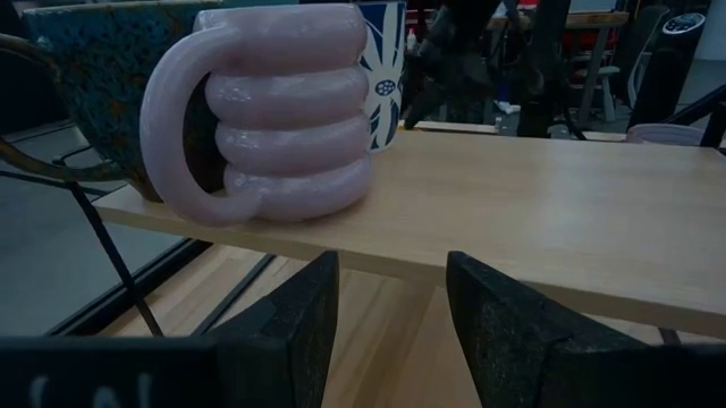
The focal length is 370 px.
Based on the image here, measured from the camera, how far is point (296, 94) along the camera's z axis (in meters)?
0.165

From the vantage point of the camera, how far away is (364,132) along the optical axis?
0.198 meters

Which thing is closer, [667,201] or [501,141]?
[667,201]

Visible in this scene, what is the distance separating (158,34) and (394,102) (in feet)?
0.529

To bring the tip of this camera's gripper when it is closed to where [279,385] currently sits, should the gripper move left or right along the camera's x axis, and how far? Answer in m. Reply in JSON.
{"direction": "left", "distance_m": 0.023}

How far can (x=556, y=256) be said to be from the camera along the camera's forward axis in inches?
6.50

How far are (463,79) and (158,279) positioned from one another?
0.393 metres

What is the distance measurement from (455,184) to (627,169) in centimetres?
12.0

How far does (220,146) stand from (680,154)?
31.0cm

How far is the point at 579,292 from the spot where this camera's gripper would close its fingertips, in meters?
0.086

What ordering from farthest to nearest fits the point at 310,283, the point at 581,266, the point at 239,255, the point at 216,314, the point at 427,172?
the point at 239,255 → the point at 216,314 → the point at 427,172 → the point at 581,266 → the point at 310,283

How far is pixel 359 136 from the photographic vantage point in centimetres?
19.3

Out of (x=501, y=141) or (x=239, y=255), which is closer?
(x=501, y=141)

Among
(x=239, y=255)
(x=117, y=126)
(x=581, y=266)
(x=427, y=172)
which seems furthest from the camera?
(x=239, y=255)

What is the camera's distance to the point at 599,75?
2.458m

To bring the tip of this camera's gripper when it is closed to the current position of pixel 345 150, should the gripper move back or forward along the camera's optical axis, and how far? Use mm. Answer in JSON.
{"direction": "forward", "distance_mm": 77}

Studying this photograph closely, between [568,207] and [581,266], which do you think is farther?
[568,207]

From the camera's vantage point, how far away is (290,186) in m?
0.183

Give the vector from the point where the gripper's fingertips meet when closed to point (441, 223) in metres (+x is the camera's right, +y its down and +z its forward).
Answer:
(0.030, -0.011, 0.085)

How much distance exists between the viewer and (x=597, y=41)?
220.6 centimetres

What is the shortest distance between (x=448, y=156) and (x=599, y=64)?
257.1 cm

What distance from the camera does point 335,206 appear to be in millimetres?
196

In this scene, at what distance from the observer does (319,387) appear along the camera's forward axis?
0.080 meters

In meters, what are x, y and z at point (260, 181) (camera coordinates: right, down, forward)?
(-0.053, -0.013, 0.184)

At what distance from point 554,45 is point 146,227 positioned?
1.935 feet

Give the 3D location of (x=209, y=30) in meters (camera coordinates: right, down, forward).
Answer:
(-0.062, -0.071, 0.145)

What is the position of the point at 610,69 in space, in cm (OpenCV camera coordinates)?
(164.4, -92.6, 243.4)
